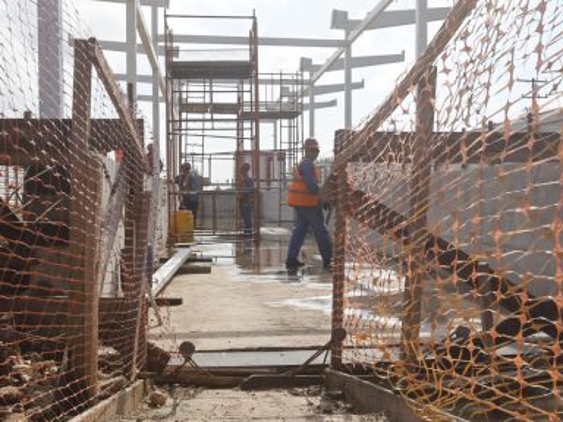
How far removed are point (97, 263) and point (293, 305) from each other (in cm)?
400

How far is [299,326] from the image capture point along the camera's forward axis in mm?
6016

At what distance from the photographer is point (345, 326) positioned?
14.5ft

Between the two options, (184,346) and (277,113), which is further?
(277,113)

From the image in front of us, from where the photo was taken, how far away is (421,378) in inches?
128

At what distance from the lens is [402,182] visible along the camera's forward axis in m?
3.62

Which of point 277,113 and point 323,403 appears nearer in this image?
point 323,403

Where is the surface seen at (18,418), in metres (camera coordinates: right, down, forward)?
(-1.17, 0.92, 2.90)

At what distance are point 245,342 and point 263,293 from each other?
105 inches

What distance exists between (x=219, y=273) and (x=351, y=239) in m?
5.98

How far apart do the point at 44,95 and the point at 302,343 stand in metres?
3.24

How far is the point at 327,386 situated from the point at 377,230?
1268 mm

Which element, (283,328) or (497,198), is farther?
(283,328)

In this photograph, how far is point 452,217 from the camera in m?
2.76

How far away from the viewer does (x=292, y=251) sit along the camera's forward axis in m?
10.0

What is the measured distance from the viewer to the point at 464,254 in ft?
10.3

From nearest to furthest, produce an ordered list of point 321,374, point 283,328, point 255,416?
point 255,416 → point 321,374 → point 283,328

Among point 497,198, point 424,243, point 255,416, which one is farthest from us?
point 255,416

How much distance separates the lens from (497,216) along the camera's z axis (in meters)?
2.13

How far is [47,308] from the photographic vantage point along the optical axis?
180 inches

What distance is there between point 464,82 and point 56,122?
2.41 metres

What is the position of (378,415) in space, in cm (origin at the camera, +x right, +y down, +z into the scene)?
(55, 115, 361)

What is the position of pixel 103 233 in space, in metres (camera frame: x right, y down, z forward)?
(-1.11, 0.14, 4.09)
